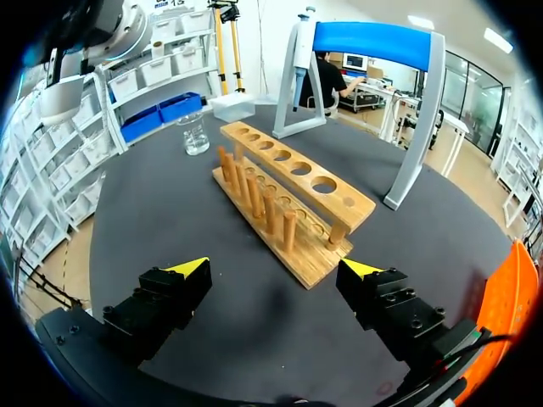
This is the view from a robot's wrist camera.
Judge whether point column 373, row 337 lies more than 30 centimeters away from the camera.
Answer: no
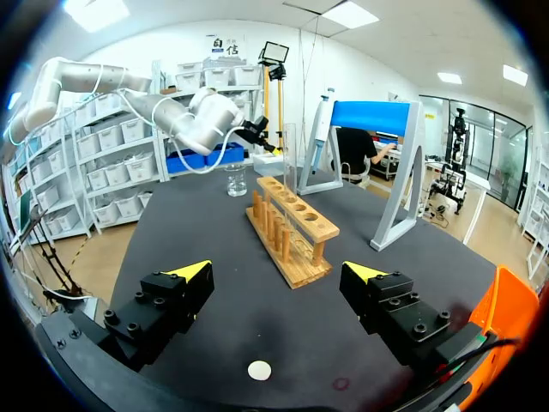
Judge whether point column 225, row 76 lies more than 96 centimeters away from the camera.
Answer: yes
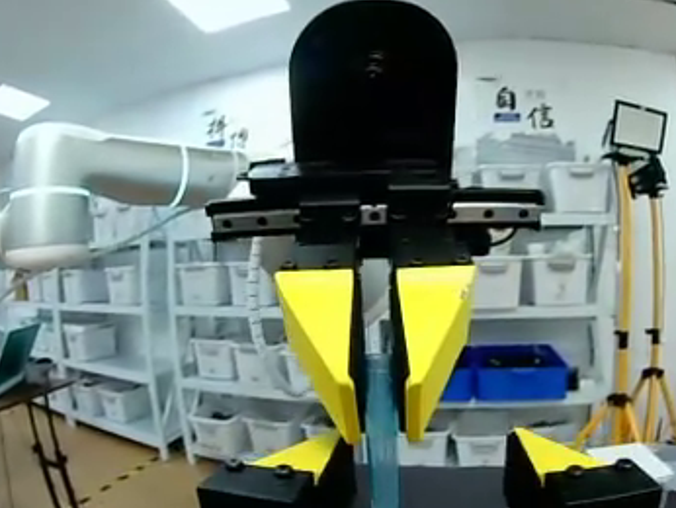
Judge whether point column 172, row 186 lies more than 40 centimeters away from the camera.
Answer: yes
